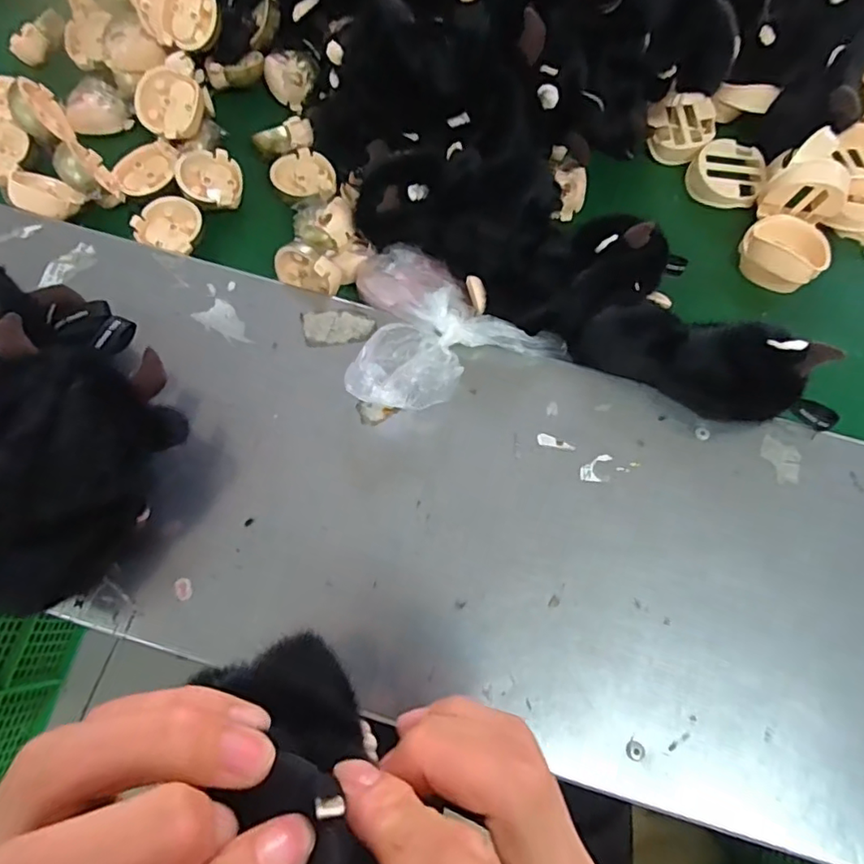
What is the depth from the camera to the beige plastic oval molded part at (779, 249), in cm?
42.5
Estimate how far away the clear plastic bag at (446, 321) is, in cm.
36.3
